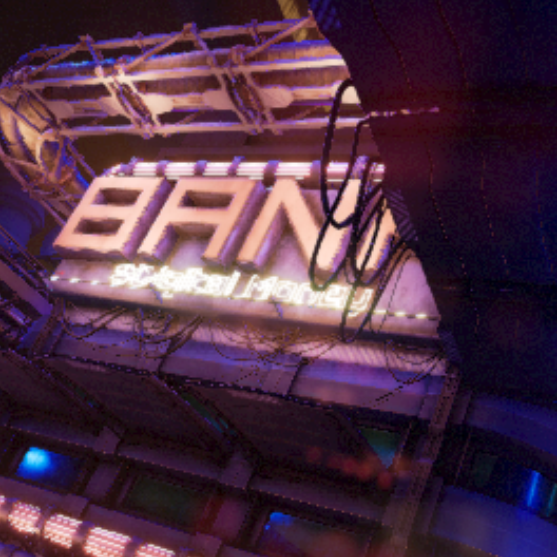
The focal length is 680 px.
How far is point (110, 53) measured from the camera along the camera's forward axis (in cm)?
8566

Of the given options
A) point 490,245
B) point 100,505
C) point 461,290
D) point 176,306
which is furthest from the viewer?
point 176,306

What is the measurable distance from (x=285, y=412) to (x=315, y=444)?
1615 millimetres

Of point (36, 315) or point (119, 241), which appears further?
point (36, 315)

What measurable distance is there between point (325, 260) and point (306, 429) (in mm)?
6143

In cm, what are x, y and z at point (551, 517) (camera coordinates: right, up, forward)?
(708, -617, 1594)

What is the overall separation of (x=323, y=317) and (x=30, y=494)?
10839mm

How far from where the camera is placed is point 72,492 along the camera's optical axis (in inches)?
836

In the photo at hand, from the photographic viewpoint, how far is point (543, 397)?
15436mm

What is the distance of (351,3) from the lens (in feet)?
32.1

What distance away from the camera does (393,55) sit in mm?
10138

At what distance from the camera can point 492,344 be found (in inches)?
580

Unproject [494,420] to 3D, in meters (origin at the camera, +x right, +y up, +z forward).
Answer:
(5.49, -3.62, 16.25)

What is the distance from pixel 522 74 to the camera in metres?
9.44

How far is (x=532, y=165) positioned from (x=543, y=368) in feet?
19.5

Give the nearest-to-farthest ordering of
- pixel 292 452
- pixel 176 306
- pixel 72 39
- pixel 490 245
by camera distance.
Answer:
pixel 490 245
pixel 292 452
pixel 176 306
pixel 72 39

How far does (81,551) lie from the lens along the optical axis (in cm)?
1806

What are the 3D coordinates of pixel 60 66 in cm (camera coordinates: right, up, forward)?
(-784, 734, 2854)

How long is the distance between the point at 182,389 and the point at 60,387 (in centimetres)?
343

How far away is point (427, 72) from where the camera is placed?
10107mm

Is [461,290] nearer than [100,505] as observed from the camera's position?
Yes

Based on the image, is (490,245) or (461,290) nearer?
(490,245)

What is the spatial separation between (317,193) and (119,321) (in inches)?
317
